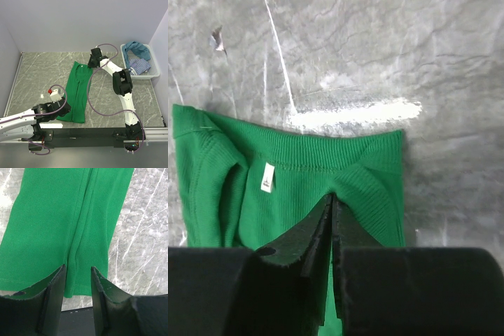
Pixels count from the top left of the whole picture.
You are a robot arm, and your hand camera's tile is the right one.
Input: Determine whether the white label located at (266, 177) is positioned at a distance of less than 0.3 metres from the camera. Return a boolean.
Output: true
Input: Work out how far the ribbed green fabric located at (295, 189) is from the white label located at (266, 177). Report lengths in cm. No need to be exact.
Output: Estimated: 2 centimetres.
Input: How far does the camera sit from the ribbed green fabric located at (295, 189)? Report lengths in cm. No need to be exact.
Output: Looks like 18 centimetres.
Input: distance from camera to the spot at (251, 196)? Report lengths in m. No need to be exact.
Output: The depth is 0.20 metres.
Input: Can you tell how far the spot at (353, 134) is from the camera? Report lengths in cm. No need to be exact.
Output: It's roughly 16 centimetres from the lens.
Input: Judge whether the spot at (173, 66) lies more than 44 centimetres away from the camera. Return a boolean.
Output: false
